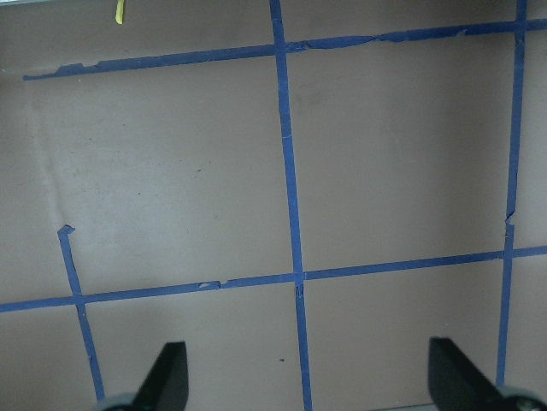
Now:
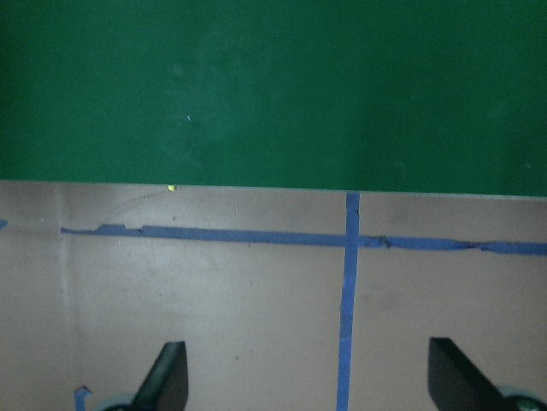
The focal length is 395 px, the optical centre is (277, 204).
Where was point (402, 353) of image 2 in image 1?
[333, 142]
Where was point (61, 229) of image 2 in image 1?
[24, 77]
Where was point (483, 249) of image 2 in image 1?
[382, 40]
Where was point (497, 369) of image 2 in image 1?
[407, 142]
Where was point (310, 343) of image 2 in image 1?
[259, 147]
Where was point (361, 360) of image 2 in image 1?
[303, 154]
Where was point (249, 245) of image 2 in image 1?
[195, 65]
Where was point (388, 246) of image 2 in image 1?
[309, 48]
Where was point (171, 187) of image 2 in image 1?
[118, 19]
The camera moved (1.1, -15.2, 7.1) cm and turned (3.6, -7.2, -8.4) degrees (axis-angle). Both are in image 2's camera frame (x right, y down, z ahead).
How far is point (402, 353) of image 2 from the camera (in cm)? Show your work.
Same point in image 1: (333, 142)
Lens distortion: small
With the camera's turn undone = (333, 142) rotated by (-3.6, 7.2, 8.4) degrees = (391, 178)
Parallax in y = 178 - 353 = -175 px
Pixels from centre = 178 - 204 = -26 px
Depth = (focal length * move down - pixels from centre * move ahead) / parallax = (395 * (-15.2) - (-26) * 7.1) / (-175) = (-6004 - (-184.6)) / (-175) = -5819.4 / (-175) = 33.3 cm
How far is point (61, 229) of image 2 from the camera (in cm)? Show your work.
Same point in image 1: (24, 77)
Lens distortion: small
With the camera's turn undone = (24, 77) rotated by (-3.6, 7.2, 8.4) degrees = (110, 82)
Parallax in y = 82 - 229 = -147 px
Pixels from centre = 82 - 204 = -122 px
Depth = (focal length * move down - pixels from centre * move ahead) / parallax = (395 * (-15.2) - (-122) * 7.1) / (-147) = (-6004 - (-866.2)) / (-147) = -5137.8 / (-147) = 35.0 cm
